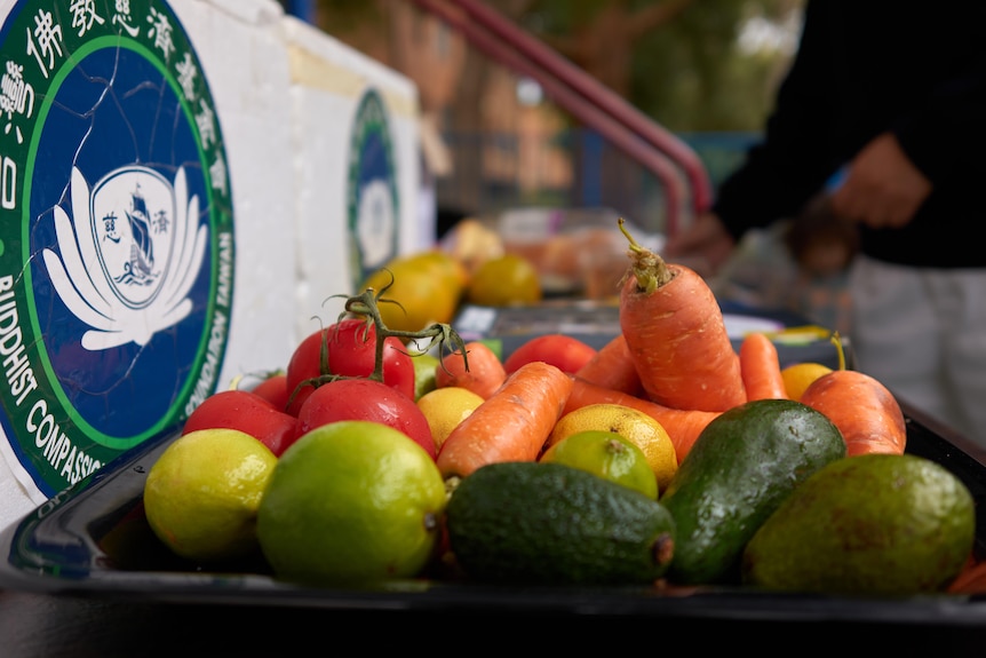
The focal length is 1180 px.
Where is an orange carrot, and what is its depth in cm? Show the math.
Location: (677, 334)
Opposite edges: (620, 220), (716, 410)
Size in the image = √((716 - 620)² + (410 - 220)²) = 213 px
True size ≈ 10.1 cm
Distance from the camera = focal length · true size / size in the image = 1180 · 10.1 / 213 = 56.0 cm
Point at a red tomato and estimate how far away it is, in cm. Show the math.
Location: (365, 409)
Opposite edges: (305, 398), (427, 419)
Size in the image = √((427 - 305)² + (419 - 398)²) = 124 px
True size ≈ 5.0 cm
Distance from the camera = focal length · true size / size in the image = 1180 · 5.0 / 124 = 47.6 cm
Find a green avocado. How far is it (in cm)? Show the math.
Location: (866, 530)
Opposite edges: (742, 555), (973, 509)
Size in the image = √((973 - 742)² + (555 - 509)²) = 236 px
True size ≈ 8.2 cm
Distance from the camera = focal length · true size / size in the image = 1180 · 8.2 / 236 = 41.0 cm
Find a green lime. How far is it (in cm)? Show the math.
Location: (351, 507)
Opposite edges: (257, 534), (443, 480)
Size in the image = √((443 - 257)² + (534 - 480)²) = 194 px
True size ≈ 6.8 cm
Distance from the camera = focal length · true size / size in the image = 1180 · 6.8 / 194 = 41.4 cm
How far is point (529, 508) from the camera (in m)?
0.413
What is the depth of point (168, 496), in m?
0.453
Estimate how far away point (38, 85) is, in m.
0.492
